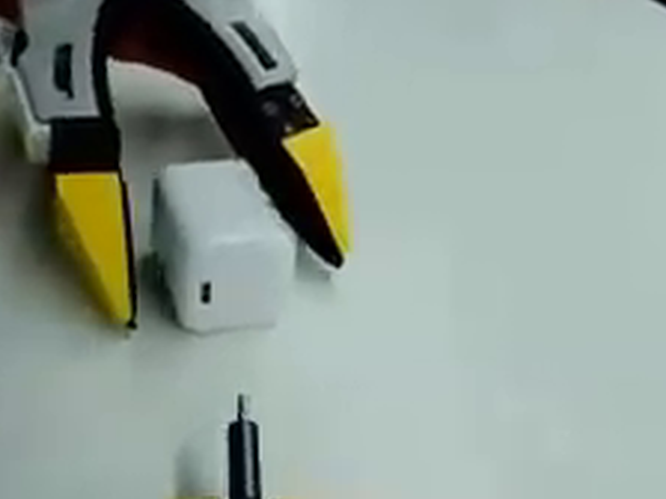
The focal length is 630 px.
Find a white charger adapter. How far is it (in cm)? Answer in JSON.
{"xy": [227, 250], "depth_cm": 17.6}
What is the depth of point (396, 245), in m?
0.244
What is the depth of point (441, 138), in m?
0.336
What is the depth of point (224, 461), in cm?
15.4
